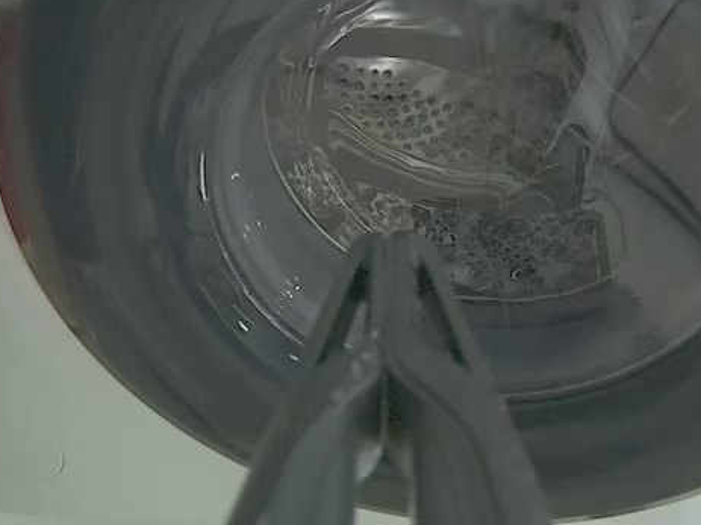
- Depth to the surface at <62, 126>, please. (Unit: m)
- about 0.350 meters
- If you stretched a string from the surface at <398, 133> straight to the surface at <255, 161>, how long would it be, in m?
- about 0.078 meters
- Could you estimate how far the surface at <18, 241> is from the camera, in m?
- about 0.395 meters
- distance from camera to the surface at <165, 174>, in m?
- about 0.374 meters
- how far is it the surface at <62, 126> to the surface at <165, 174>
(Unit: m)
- about 0.053 meters
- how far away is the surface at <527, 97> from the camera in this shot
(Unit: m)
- about 0.376 meters
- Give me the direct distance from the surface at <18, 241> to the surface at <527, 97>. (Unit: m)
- about 0.277 meters
